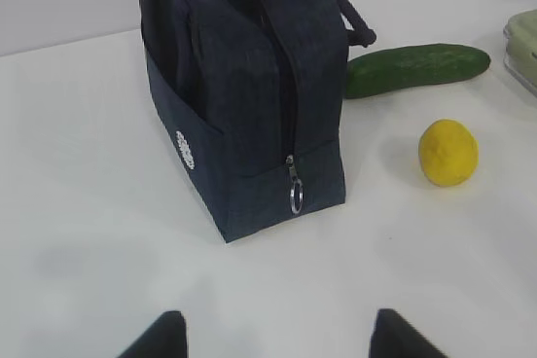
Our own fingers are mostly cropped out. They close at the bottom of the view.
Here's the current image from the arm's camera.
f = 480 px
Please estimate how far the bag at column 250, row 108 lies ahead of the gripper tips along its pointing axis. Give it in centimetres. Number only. 21.2
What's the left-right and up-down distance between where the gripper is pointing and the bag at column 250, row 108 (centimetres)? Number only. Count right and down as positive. (-1.5, -2.8)
